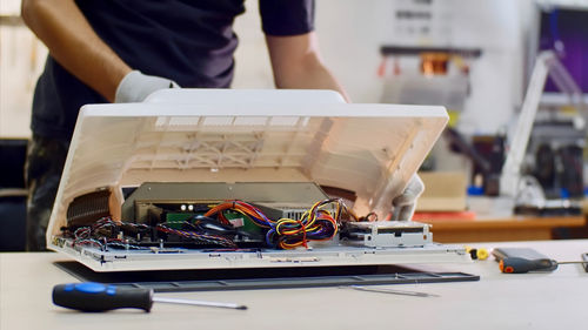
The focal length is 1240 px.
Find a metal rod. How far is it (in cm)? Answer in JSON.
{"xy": [392, 291], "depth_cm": 143.8}
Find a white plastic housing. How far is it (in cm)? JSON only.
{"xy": [248, 146], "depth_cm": 172.0}
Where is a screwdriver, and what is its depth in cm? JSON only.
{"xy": [117, 298], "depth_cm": 129.0}
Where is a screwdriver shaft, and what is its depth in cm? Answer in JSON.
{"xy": [198, 303], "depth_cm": 129.4}
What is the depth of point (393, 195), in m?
1.80
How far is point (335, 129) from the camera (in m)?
1.68
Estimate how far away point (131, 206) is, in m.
1.59
